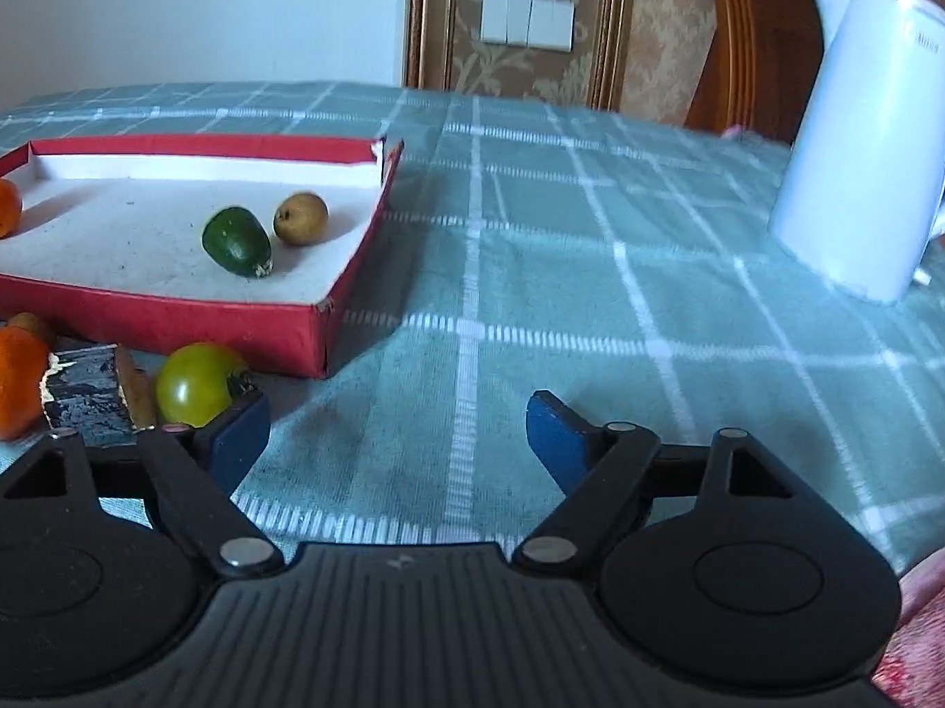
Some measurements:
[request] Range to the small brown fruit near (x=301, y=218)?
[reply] 26.6 centimetres
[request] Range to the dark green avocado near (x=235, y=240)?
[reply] 24.0 centimetres
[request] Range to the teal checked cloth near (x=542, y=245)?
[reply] 29.7 centimetres
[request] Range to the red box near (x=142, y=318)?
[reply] 18.4 centimetres
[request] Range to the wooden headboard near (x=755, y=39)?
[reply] 79.8 centimetres
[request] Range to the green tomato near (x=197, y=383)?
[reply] 15.4 centimetres
